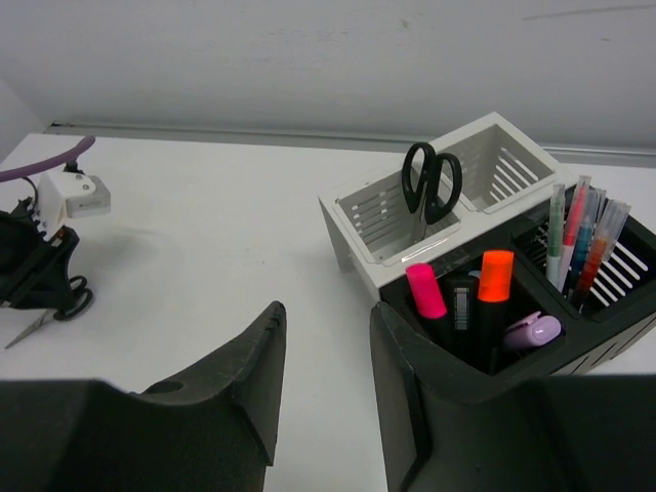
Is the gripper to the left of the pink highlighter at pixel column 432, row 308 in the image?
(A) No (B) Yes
B

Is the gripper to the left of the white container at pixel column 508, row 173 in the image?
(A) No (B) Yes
B

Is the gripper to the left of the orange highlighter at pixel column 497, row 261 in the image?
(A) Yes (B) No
A

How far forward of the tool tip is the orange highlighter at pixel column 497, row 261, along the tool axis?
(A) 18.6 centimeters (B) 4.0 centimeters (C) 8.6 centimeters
C

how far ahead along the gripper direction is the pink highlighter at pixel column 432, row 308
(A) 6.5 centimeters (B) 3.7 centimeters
A

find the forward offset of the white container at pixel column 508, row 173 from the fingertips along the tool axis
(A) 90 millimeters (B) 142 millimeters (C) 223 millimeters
C

